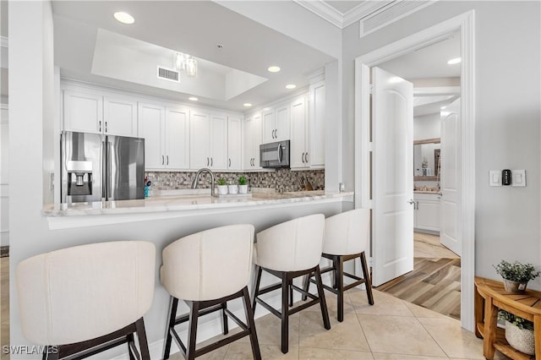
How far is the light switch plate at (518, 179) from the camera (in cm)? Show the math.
Edge pixels: (518, 169), (518, 186)
Real size ≈ 11.5 cm
Size in pixels = 186 − 169 = 17 px
Focal length ≈ 260 px
Depth = focal length × real size ÷ size in pixels = 260 × 11.5 ÷ 17 = 175.9 cm
